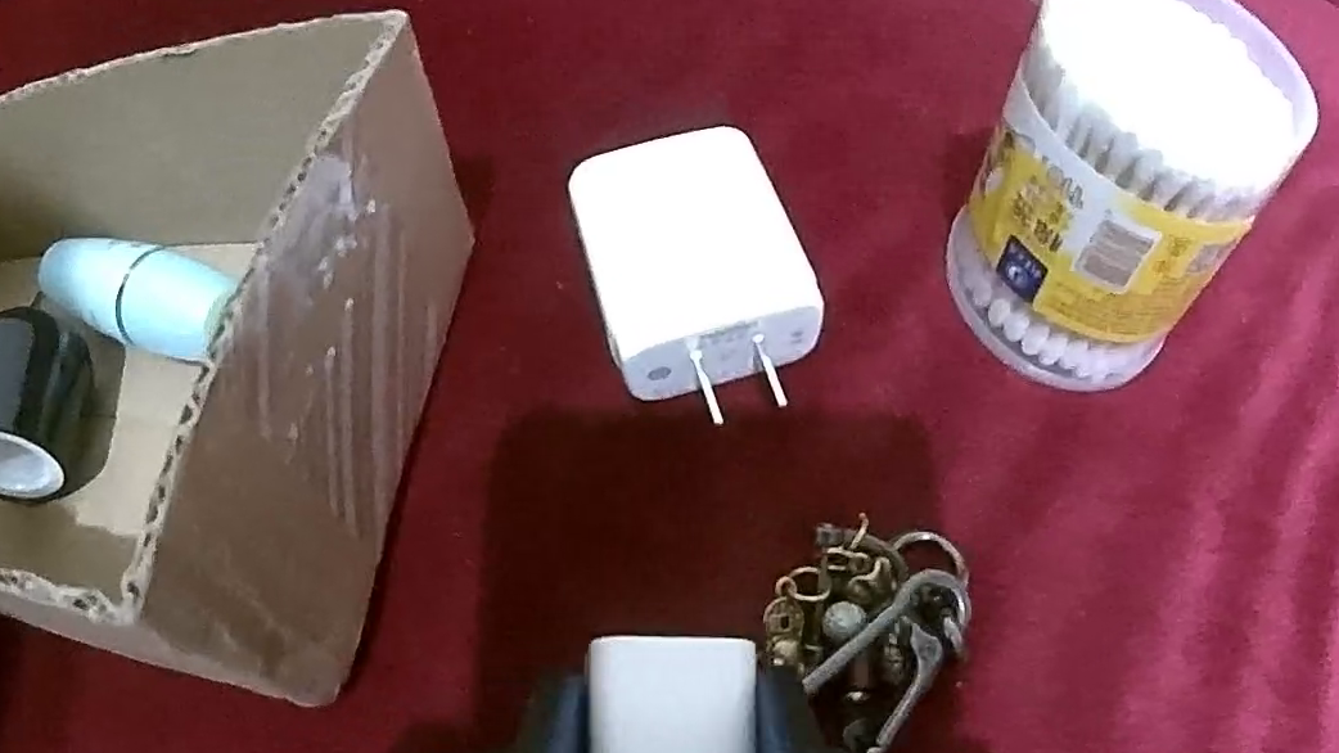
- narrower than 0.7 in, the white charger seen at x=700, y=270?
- No
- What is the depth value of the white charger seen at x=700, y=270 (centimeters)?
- 14.8 cm
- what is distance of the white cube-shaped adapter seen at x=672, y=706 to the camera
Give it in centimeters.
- 11.2 cm
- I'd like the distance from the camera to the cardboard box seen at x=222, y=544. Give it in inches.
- 3.7 in
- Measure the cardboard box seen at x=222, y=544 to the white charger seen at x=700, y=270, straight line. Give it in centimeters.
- 9.9 cm
